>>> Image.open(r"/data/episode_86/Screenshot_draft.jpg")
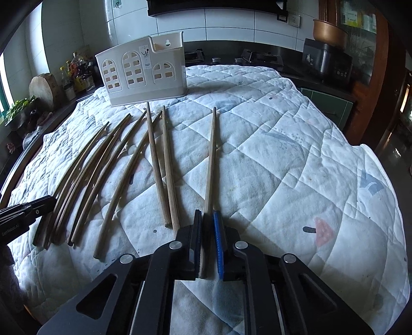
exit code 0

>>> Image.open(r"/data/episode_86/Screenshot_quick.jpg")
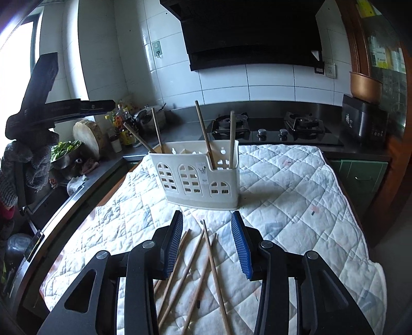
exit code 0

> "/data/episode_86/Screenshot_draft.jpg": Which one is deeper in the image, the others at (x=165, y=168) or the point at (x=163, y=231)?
others at (x=165, y=168)
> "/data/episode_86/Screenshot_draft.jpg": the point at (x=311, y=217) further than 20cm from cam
No
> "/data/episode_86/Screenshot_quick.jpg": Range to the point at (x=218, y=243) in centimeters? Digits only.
28.9
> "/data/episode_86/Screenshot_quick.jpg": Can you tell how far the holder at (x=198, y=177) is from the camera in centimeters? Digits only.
32.5
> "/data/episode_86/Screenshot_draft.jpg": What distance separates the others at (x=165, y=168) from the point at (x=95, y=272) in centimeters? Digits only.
12.9
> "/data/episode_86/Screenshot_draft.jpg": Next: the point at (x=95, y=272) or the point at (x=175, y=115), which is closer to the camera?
point at (x=95, y=272)
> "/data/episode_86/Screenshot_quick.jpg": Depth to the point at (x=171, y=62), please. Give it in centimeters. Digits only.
93.8
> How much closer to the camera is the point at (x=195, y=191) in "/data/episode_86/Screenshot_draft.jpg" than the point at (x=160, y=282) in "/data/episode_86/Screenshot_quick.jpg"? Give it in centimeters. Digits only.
7.6
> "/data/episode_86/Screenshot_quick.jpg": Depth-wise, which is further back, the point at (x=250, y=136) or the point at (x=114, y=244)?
point at (x=250, y=136)
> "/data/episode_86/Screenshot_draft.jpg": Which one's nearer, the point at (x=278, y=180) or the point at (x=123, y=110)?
point at (x=278, y=180)
